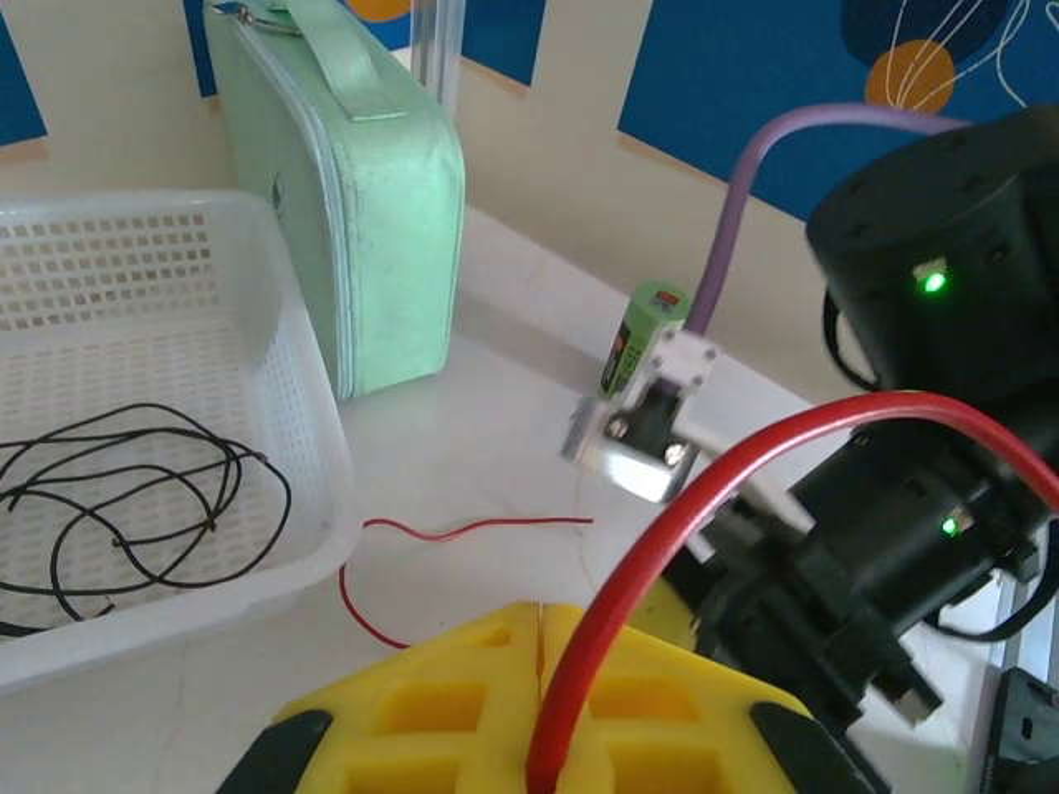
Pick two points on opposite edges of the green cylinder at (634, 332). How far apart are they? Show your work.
Real span ≈ 8.7 cm
Endpoints: (606, 364), (677, 286)
Span in pixels = √((677 - 606)² + (364 - 286)²) = 105 px
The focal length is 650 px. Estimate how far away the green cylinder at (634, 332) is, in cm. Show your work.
Depth = focal length × real span / span in pixels = 650 × 8.7 / 105 = 53.9 cm
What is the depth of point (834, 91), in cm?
52.9
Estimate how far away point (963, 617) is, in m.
0.48
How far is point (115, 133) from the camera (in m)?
0.51
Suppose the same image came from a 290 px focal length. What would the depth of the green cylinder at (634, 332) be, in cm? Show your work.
Depth = focal length × real span / span in pixels = 290 × 8.7 / 105 = 24.0 cm
